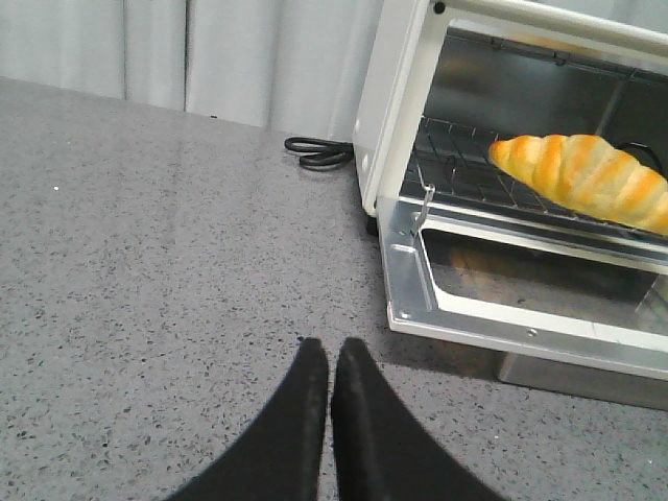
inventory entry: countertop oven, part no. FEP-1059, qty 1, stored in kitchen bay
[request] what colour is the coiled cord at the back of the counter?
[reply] black
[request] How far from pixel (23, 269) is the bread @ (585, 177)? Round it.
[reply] around 15 in
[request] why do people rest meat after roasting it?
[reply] resting helps the meat hold onto its juices when you cut it.
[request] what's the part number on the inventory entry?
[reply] the part number is FEP-1059.
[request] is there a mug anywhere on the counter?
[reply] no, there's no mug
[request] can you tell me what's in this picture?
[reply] a toaster oven with its door open sits on a speckled grey counter with a golden bread-like item on its rack, and dark gripper fingers poke in from the bottom.
